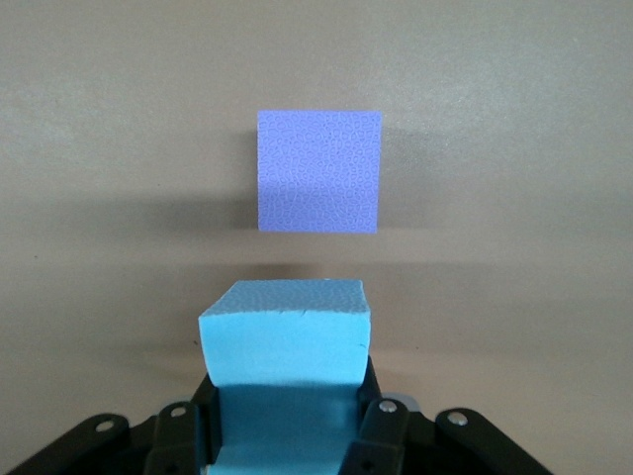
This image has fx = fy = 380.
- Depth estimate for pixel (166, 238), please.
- 24.6 cm
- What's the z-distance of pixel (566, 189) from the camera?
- 23.3 cm
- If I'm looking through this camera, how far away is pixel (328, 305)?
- 13.1 cm
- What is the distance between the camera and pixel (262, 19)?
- 21.9 cm
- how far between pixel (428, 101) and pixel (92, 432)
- 22.1 cm
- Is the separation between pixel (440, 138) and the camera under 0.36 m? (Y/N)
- Y
